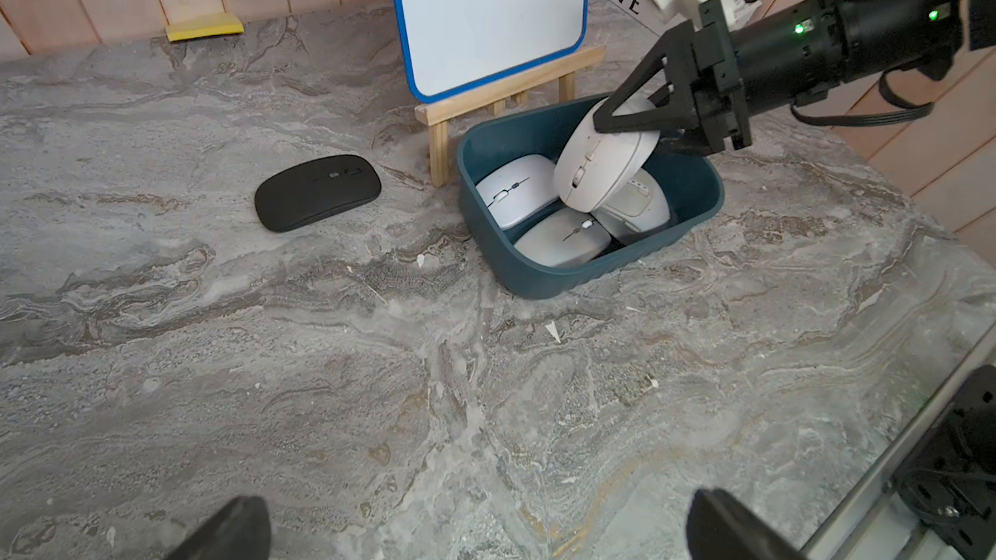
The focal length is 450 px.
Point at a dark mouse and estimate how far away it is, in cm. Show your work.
Position in the image: (328, 185)
Edges: (257, 210), (373, 169)
Size in pixels = sqrt((373 - 257)^2 + (210 - 169)^2) = 123 px
True size: about 10.6 cm
Distance = focal length * true size / size in pixels = 450 * 10.6 / 123 = 38.8 cm
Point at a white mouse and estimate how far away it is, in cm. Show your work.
Position in the image: (598, 163)
Edges: (569, 141), (629, 179)
Size in pixels = sqrt((629 - 569)^2 + (179 - 141)^2) = 71 px
True size: about 5.8 cm
Distance = focal length * true size / size in pixels = 450 * 5.8 / 71 = 36.8 cm
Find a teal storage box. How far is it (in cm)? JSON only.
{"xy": [497, 141], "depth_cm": 42.7}
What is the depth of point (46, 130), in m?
0.408
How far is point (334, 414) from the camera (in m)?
0.321
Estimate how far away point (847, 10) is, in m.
0.255
